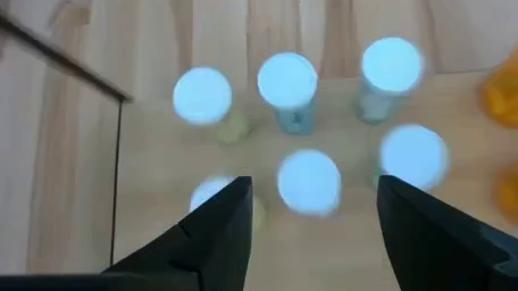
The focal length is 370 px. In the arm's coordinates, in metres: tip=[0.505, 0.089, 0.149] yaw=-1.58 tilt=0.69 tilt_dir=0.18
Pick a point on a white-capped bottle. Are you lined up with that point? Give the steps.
White-capped bottle: at (308, 181)
Spot straight below the gripper: (329, 211)
Error right in the picture ≈ -0.008 m
Error up in the picture ≈ 0.012 m
Picture right, in the arm's axes = (cos(yaw), sin(yaw)) = (cos(-1.58), sin(-1.58)) = (-0.009, -1.000)
Picture up, in the arm's axes = (-sin(yaw), cos(yaw)) = (1.000, -0.009)
Move = error right · picture right + error up · picture up = -0.008 · (-0.009, -1.000) + 0.012 · (1.000, -0.009) = (0.012, 0.008) m
Goal = tip + move = (0.505, 0.089) + (0.012, 0.008) = (0.517, 0.097) m
Length of the move = √(0.012² + 0.008²) = 0.014 m
Lined up (within 0.02 m)? 0.014 < 0.02, so yes
